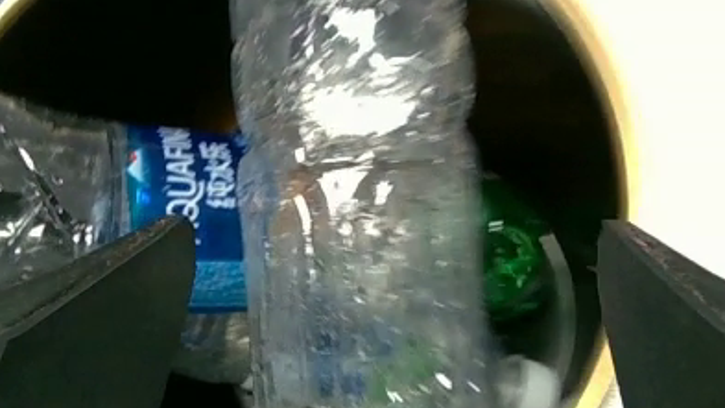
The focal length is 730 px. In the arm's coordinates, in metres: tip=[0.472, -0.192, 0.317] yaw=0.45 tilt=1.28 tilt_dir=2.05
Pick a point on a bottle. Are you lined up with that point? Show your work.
Bottle: pixel (351, 65)
Going straight down, the gripper lands at: (408, 268)
Offset right in the picture ≈ -0.013 m
Offset up in the picture ≈ 0.049 m
Picture right, in the arm's axes = (cos(yaw), sin(yaw)) = (cos(0.45), sin(0.45)) = (0.900, 0.435)
Picture up, in the arm's axes = (-sin(yaw), cos(yaw)) = (-0.435, 0.900)
Move = offset right * picture right + offset up * picture up = -0.013 * (0.900, 0.435) + 0.049 * (-0.435, 0.900) = (-0.033, 0.038) m
Goal = tip + move = (0.472, -0.192) + (-0.033, 0.038) = (0.439, -0.154) m
Distance to move = sqrt((-0.033)^2 + 0.038^2) = 0.050 m
Lined up (within 0.02 m)? 0.050 >= 0.02, so no
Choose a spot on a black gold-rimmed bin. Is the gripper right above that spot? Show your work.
Black gold-rimmed bin: pixel (113, 32)
Going straight down, the gripper lands at: (408, 268)
Offset right in the picture ≈ -0.118 m
Offset up in the picture ≈ 0.103 m
Picture right, in the arm's axes = (cos(yaw), sin(yaw)) = (cos(0.45), sin(0.45)) = (0.900, 0.435)
Picture up, in the arm's axes = (-sin(yaw), cos(yaw)) = (-0.435, 0.900)
Move = offset right * picture right + offset up * picture up = -0.118 * (0.900, 0.435) + 0.103 * (-0.435, 0.900) = (-0.151, 0.041) m
Goal = tip + move = (0.472, -0.192) + (-0.151, 0.041) = (0.321, -0.151) m
Distance to move = sqrt((-0.151)^2 + 0.041^2) = 0.156 m
Lined up (within 0.02 m)? 0.156 >= 0.02, so no
